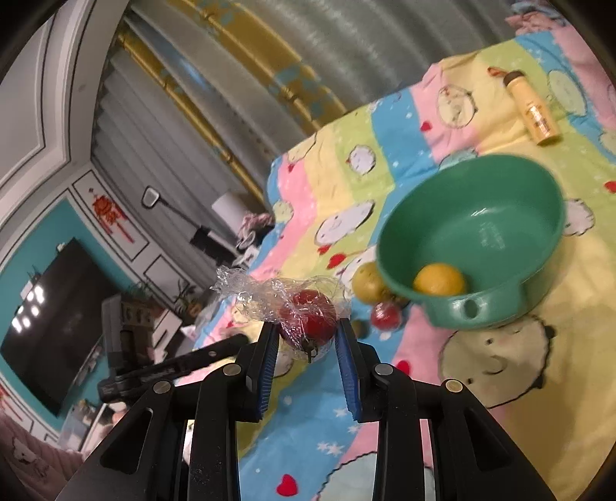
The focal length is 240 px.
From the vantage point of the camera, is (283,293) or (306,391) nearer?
(283,293)

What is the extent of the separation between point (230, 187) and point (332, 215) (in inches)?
40.31

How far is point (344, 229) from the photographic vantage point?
517 millimetres

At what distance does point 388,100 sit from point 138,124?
5.941ft

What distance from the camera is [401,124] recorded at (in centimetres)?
44.1

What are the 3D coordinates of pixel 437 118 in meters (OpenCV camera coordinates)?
(0.275, -0.302, 0.373)

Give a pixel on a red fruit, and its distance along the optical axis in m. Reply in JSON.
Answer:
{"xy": [310, 318], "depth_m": 0.107}

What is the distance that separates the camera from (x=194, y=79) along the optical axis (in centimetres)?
90.1

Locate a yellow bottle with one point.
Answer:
(533, 111)

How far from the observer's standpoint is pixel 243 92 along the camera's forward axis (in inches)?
36.77

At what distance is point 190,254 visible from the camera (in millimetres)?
2115

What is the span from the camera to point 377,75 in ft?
2.238

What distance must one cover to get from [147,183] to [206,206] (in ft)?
2.422

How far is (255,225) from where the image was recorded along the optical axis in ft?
3.122

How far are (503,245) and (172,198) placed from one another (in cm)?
204.0

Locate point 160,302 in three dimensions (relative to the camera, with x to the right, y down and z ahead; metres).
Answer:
(-1.549, 0.411, 2.169)

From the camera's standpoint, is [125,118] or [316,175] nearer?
[316,175]

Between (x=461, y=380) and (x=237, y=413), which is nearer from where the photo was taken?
(x=237, y=413)

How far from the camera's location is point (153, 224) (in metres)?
2.054
